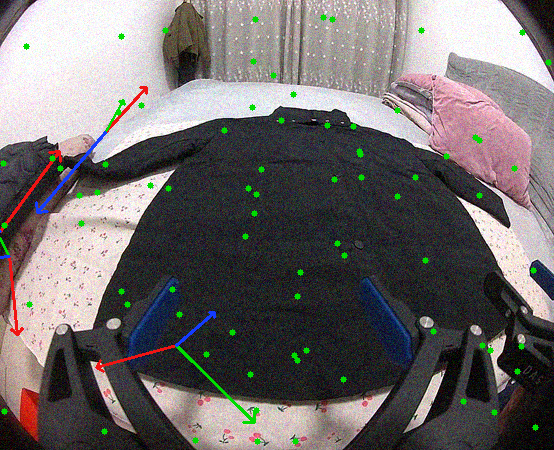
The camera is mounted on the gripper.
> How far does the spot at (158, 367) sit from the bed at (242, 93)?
Roughly 113.6 centimetres.
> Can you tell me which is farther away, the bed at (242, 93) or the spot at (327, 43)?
The spot at (327, 43).
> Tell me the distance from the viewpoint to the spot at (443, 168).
Roughly 36.9 centimetres.
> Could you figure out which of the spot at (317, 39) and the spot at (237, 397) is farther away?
The spot at (317, 39).
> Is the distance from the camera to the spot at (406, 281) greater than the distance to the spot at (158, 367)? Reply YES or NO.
YES.
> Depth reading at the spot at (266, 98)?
Roughly 88.2 centimetres.
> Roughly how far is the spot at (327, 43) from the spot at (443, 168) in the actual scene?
Roughly 223.0 centimetres.
